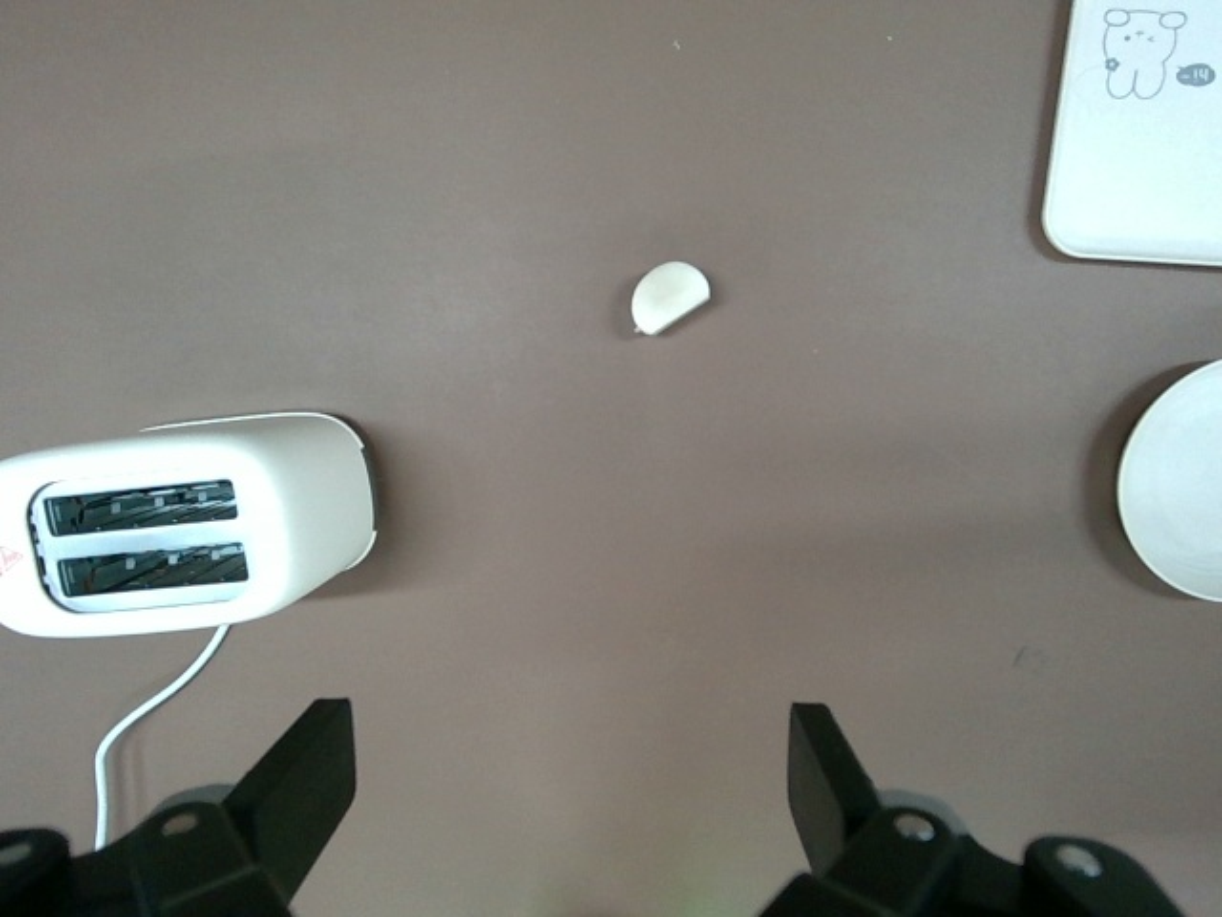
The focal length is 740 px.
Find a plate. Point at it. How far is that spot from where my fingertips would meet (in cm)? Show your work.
Where the fingertips would meet: at (570, 746), depth ≈ 16.4 cm
Plate: at (1169, 482), depth ≈ 59.5 cm
Forward = object depth - fingertip depth = 59.5 - 16.4 = 43.1 cm
Right of the fingertips ≈ 45.9 cm
Down from the fingertips ≈ -5.0 cm
Total distance = sqrt(forward^2 + right^2 + down^2) = sqrt(43.1^2 + 45.9^2 + (-5.0)^2) = 63.2 cm
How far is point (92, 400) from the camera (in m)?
0.620
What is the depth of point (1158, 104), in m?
0.558
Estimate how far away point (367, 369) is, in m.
0.609
